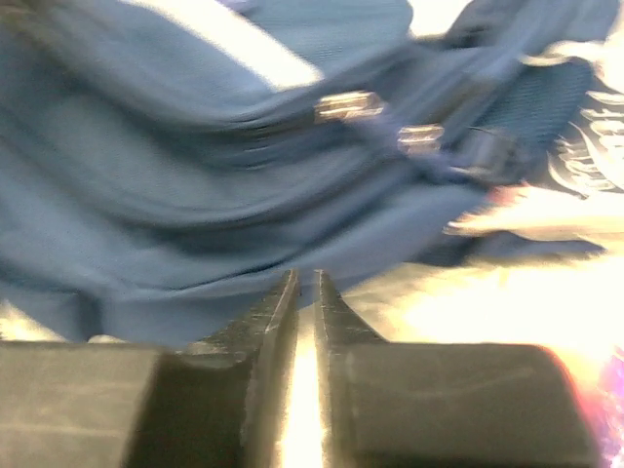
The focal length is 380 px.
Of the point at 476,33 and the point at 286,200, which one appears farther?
the point at 476,33

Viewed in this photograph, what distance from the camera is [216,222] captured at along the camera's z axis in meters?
0.173

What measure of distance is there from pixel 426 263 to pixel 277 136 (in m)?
0.147

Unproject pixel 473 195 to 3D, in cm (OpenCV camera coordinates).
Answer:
(8.3, -2.0, 20.8)

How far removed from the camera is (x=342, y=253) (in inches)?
7.66

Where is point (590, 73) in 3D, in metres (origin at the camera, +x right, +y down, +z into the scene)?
(0.166, -0.097, 0.233)

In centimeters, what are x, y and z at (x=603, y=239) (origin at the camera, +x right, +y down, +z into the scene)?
(19.2, 0.5, 25.7)

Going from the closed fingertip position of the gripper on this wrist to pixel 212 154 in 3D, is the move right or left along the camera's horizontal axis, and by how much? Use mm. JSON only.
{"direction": "left", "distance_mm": 39}

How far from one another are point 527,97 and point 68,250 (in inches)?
10.30

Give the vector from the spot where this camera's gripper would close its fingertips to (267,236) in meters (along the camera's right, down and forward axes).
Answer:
(-0.020, -0.016, 0.036)

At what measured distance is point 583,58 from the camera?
23.2cm

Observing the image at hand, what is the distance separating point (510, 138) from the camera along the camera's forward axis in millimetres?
216

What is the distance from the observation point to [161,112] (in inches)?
5.70

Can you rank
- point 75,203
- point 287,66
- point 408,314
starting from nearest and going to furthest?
point 287,66 → point 75,203 → point 408,314

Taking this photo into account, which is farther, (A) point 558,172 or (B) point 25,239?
(A) point 558,172

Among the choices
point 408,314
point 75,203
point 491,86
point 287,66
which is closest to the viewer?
point 287,66

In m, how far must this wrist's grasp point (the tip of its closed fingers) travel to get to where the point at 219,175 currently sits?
0.062

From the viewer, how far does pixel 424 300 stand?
251mm

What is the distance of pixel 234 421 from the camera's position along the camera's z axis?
0.066 meters

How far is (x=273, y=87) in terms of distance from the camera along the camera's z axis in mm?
149

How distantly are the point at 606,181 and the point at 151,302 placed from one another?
0.949 feet

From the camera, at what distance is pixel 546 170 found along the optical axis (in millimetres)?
261

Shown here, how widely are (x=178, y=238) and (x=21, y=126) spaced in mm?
77

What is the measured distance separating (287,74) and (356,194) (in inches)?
2.64

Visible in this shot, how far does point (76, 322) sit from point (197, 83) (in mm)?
143

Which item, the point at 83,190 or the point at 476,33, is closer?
the point at 83,190

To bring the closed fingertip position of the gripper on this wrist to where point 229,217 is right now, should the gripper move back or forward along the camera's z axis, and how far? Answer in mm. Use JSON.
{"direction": "forward", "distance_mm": 23}
